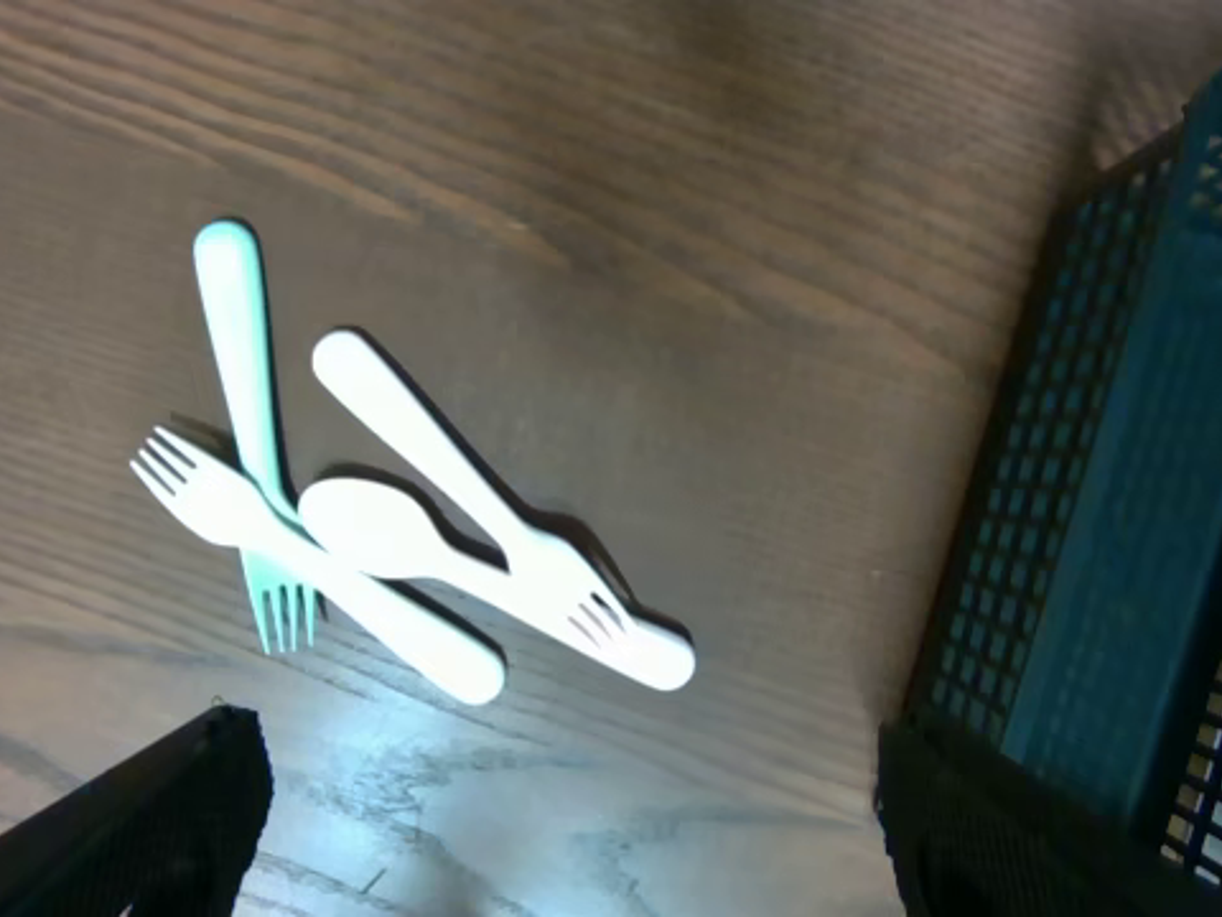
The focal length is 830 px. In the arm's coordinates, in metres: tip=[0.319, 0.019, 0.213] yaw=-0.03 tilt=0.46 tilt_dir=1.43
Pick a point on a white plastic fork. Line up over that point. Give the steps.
White plastic fork: at (548, 569)
Where the gripper would land: (528, 552)
Gap right in the image ≈ 0.007 m
Gap up in the image ≈ -0.006 m
Image right, in the arm's axes = (cos(yaw), sin(yaw)) = (cos(-0.03), sin(-0.03)) = (1.000, -0.030)
Image up, in the arm's axes = (-sin(yaw), cos(yaw)) = (0.030, 1.000)
Move = gap right × image right + gap up × image up = 0.007 × (1.000, -0.030) + (-0.006) × (0.030, 1.000) = (0.007, -0.006) m
Goal = tip + move = (0.319, 0.019) + (0.007, -0.006) = (0.326, 0.013) m
Length of the move = √(0.007² + (-0.006)²) = 0.009 m
Already lined up (within 0.02 m)? 0.009 < 0.02, so yes
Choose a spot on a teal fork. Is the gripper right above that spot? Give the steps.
Teal fork: at (227, 243)
Where the gripper would land: (528, 552)
Gap right in the image ≈ -0.112 m
Gap up in the image ≈ 0.112 m
Image right, in the arm's axes = (cos(yaw), sin(yaw)) = (cos(-0.03), sin(-0.03)) = (1.000, -0.030)
Image up, in the arm's axes = (-sin(yaw), cos(yaw)) = (0.030, 1.000)
Move = gap right × image right + gap up × image up = -0.112 × (1.000, -0.030) + 0.112 × (0.030, 1.000) = (-0.109, 0.115) m
Goal = tip + move = (0.319, 0.019) + (-0.109, 0.115) = (0.210, 0.134) m
Length of the move = √((-0.109)² + 0.115²) = 0.158 m
Lined up (within 0.02 m)? 0.158 ≥ 0.02, so no
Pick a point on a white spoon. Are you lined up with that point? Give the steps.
White spoon: at (367, 523)
Where the gripper would land: (528, 552)
Gap right in the image ≈ -0.060 m
Gap up in the image ≈ 0.009 m
Image right, in the arm's axes = (cos(yaw), sin(yaw)) = (cos(-0.03), sin(-0.03)) = (1.000, -0.030)
Image up, in the arm's axes = (-sin(yaw), cos(yaw)) = (0.030, 1.000)
Move = gap right × image right + gap up × image up = -0.060 × (1.000, -0.030) + 0.009 × (0.030, 1.000) = (-0.060, 0.011) m
Goal = tip + move = (0.319, 0.019) + (-0.060, 0.011) = (0.259, 0.030) m
Length of the move = √((-0.060)² + 0.011²) = 0.061 m
Lined up (within 0.02 m)? 0.061 ≥ 0.02, so no
